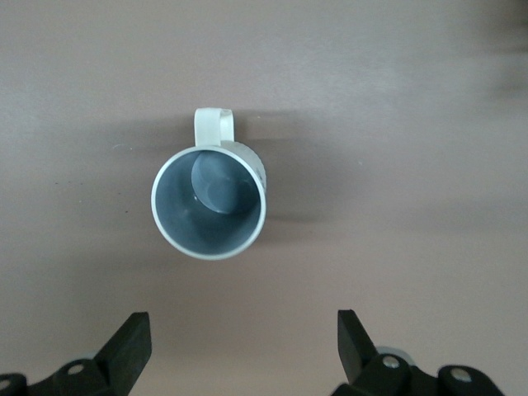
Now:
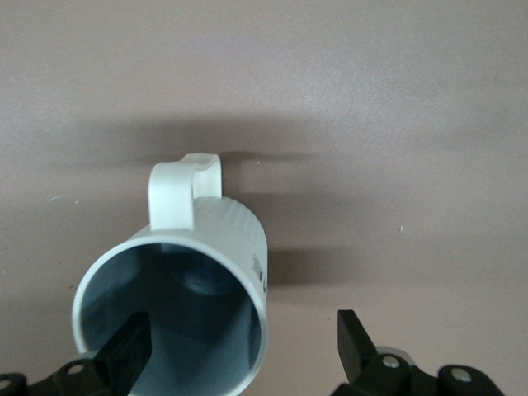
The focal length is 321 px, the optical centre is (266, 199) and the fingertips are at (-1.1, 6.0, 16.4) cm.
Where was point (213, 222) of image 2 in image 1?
[231, 146]
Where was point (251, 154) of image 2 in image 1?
[253, 111]
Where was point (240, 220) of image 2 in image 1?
[248, 150]
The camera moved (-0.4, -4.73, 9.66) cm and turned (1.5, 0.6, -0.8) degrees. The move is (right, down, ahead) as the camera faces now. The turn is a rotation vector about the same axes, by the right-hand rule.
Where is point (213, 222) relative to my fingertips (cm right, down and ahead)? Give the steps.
Match in image 1: (231, 146)
Lens distortion: small
Corrected for the turn = (231, 146) rotated by (-1.5, -0.6, 0.8) degrees = (228, 154)
Disparity in y = 154 - 222 = -68 px
Pixels from centre = 154 - 199 = -45 px
Depth = (focal length * move down - pixels from centre * move ahead) / disparity = (321 * (-4.73) - (-45) * 9.66) / (-68) = (-1518.33 - (-434.7)) / (-68) = -1083.63 / (-68) = 15.9 cm
Right of the camera = (x - centre x) * depth / focal length = (213 - 266) * 15.9 / 321 = -2.6 cm
Down from the camera = (y - centre y) * depth / focal length = (222 - 199) * 15.9 / 321 = 1.1 cm
Offset = (right, down, depth) - fingertips = (-2.6, 1.1, 15.9) - (-1.1, 6.0, 16.4) = (-1.5, -4.9, -0.5) cm
Would the fingertips close on that exact spot? no
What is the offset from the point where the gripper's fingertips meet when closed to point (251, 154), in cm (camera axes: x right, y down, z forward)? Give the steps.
Match in image 1: (253, 111)
Lens distortion: small
Corrected for the turn = (253, 111) rotated by (-1.5, -0.6, 0.8) degrees = (251, 120)
Disparity in y = 120 - 154 = -34 px
Pixels from centre = 120 - 199 = -79 px
Depth = (focal length * move down - pixels from centre * move ahead) / disparity = (321 * (-4.73) - (-79) * 9.66) / (-34) = (-1518.33 - (-763.14)) / (-34) = -755.19 / (-34) = 22.2 cm
Right of the camera = (x - centre x) * depth / focal length = (251 - 266) * 22.2 / 321 = -1.0 cm
Down from the camera = (y - centre y) * depth / focal length = (154 - 199) * 22.2 / 321 = -3.1 cm
Offset = (right, down, depth) - fingertips = (-1.0, -3.1, 22.2) - (-1.1, 6.0, 16.4) = (0.1, -9.1, 5.8) cm
Would the fingertips close on that exact spot? no
